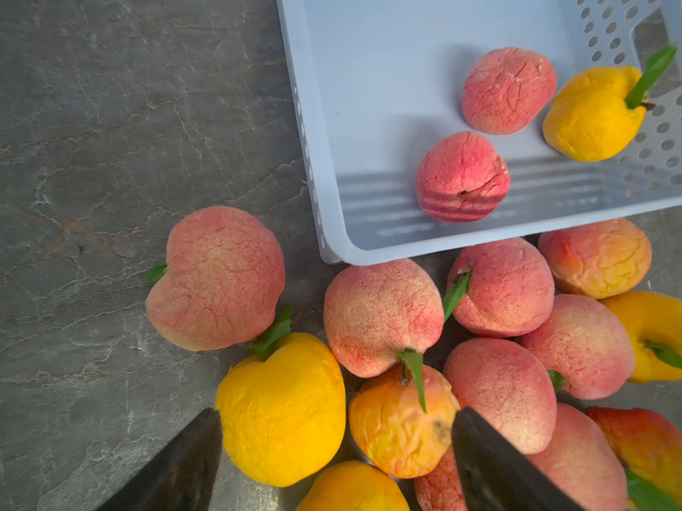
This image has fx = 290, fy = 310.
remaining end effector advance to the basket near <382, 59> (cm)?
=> 22.8 cm
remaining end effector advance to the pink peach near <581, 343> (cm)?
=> 8.5 cm
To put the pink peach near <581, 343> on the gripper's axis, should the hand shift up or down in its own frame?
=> down
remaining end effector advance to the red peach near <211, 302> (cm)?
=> 5.1 cm
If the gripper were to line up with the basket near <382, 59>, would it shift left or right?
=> right
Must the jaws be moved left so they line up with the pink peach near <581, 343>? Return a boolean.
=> false
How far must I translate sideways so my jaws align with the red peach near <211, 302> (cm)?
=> 5.9 cm to the left
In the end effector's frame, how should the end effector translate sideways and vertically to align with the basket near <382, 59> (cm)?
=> 4.0 cm to the right, 12.0 cm up
